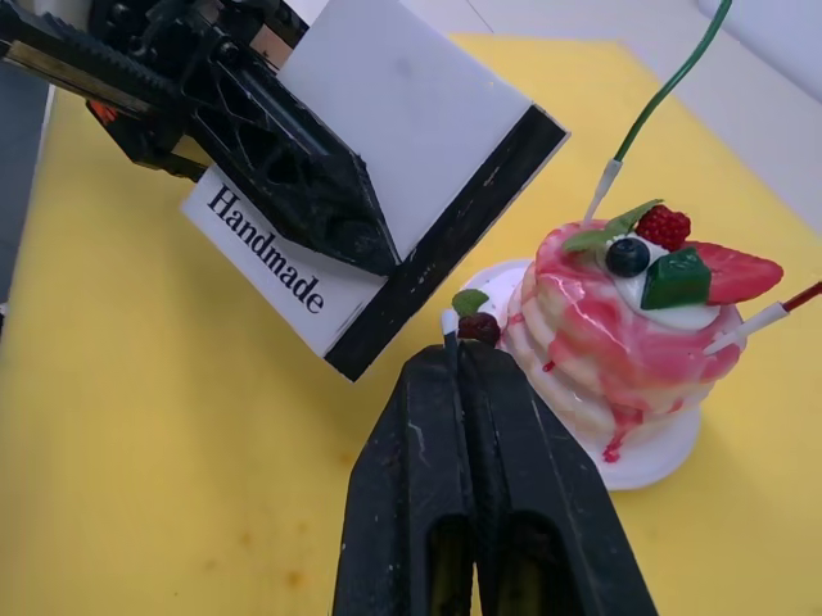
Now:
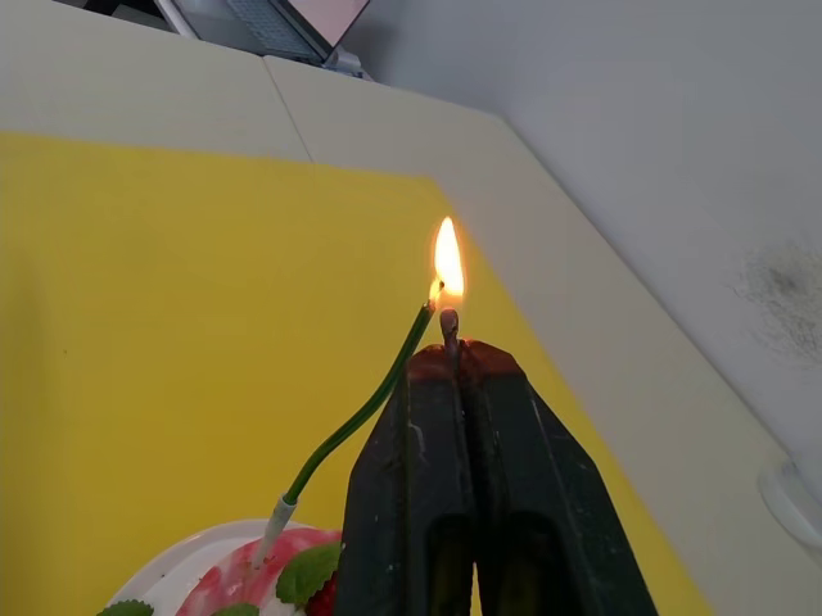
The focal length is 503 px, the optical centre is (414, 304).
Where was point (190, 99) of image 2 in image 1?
out of view
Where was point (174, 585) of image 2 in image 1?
[505, 285]
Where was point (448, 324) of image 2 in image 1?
on the gripper
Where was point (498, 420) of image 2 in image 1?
on the gripper
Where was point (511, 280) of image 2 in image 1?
[709, 125]
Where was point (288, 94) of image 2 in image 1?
out of view
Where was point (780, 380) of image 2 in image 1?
out of view
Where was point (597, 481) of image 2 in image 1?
on the gripper
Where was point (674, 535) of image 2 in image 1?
out of view
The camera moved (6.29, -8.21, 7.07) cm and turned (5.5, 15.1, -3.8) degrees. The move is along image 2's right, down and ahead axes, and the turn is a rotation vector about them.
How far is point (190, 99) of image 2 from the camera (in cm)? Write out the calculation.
Same point in image 1: out of view, so can't triangulate
Depth ≈ 42.9 cm
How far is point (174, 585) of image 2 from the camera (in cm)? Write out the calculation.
Same point in image 1: (505, 285)
Lens distortion: small
Without the rotation = (505, 285) rotated by (-5.5, -15.1, 3.8) degrees = (371, 335)
Disparity in y = 335 - 585 = -250 px
Pixels from centre = 335 - 304 = 31 px
Depth = (focal length × move down - pixels from centre × move ahead) / disparity = (503 × (-8.21) - 31 × 7.07) / (-250) = (-4129.63 - 219.17) / (-250) = -4348.8 / (-250) = 17.4 cm
